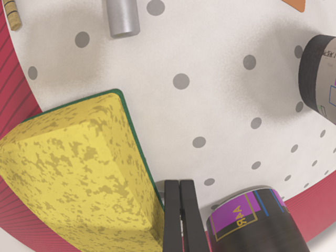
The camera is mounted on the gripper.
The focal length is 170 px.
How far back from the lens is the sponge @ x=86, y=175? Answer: Depth: 49mm.
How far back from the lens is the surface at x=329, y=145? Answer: Depth: 103mm.
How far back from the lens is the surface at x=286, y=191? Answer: Depth: 126mm.
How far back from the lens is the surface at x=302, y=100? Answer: Depth: 80mm.
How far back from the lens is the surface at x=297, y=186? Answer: Depth: 126mm.
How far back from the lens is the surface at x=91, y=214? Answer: Depth: 61mm.
